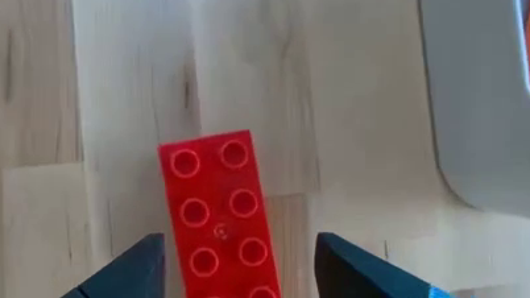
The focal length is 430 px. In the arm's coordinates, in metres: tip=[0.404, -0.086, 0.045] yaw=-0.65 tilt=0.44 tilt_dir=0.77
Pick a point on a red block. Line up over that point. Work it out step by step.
Red block: pixel (210, 165)
Spot straight below the gripper: (231, 242)
Error right in the image ≈ -0.007 m
Error up in the image ≈ 0.024 m
Image right, in the arm's axes = (cos(yaw), sin(yaw)) = (cos(-0.65), sin(-0.65)) = (0.796, -0.605)
Image up, in the arm's axes = (-sin(yaw), cos(yaw)) = (0.605, 0.796)
Move = error right * image right + error up * image up = -0.007 * (0.796, -0.605) + 0.024 * (0.605, 0.796) = (0.009, 0.023) m
Goal = tip + move = (0.404, -0.086) + (0.009, 0.023) = (0.413, -0.063) m
Distance to move = sqrt(0.009^2 + 0.023^2) = 0.025 m
Lined up before moving (within 0.02 m)? 0.025 >= 0.02, so no
